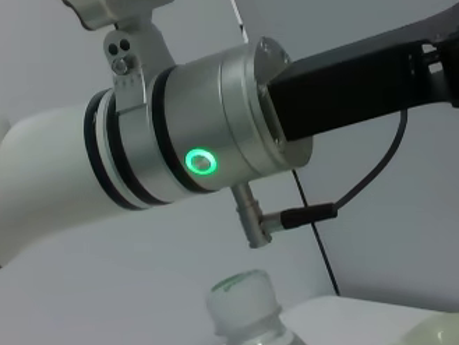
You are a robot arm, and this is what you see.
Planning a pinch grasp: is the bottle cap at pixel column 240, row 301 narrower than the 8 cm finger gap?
Yep
